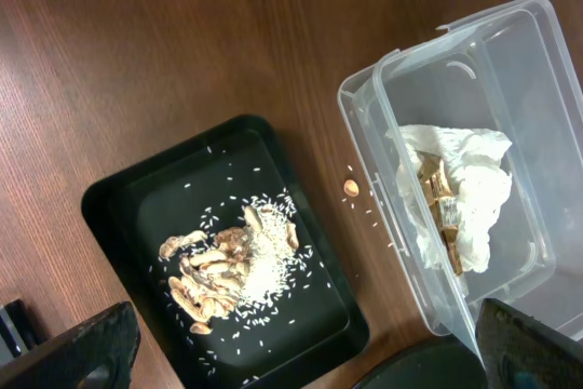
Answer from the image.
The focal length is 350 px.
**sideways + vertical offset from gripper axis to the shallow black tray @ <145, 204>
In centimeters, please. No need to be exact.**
Left: 17 centimeters, then down: 9 centimeters

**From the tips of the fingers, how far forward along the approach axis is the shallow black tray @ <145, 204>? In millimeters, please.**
243 millimeters

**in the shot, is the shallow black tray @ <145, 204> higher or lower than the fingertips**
Higher

